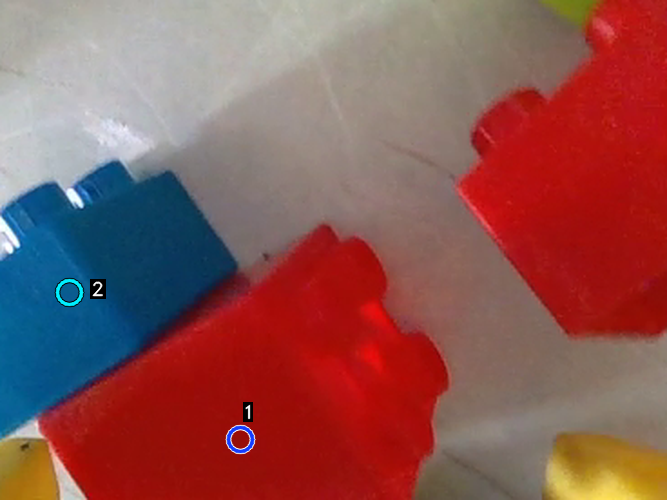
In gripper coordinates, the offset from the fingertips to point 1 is 7 mm left, 9 mm up and 3 mm back.
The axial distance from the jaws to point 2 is 9 mm.
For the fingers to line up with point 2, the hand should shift 29 mm left.
